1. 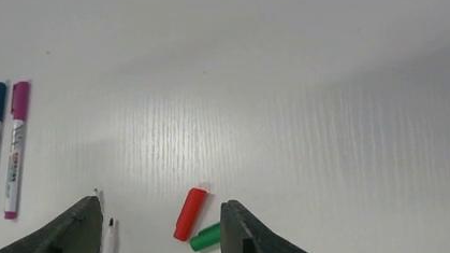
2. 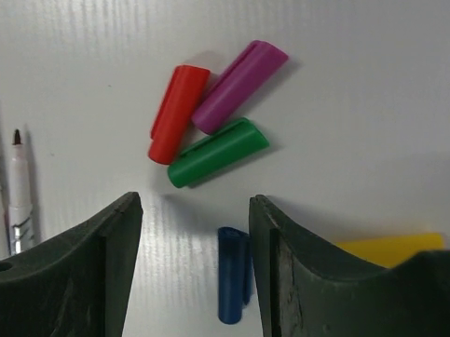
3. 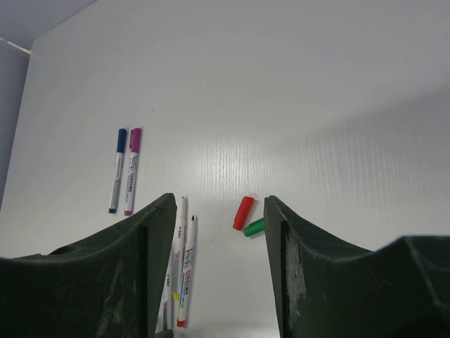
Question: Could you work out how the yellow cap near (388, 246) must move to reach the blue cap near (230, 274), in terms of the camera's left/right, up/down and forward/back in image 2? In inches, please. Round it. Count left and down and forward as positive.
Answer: 2, 1, 1

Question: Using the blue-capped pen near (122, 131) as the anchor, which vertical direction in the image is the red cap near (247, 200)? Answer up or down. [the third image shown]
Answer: down

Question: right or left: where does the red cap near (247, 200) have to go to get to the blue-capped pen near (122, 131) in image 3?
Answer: left

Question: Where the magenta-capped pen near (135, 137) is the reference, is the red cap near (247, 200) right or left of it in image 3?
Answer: right

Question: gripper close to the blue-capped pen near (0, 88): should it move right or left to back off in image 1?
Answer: right

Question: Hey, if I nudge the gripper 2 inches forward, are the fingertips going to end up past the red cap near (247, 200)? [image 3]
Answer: No

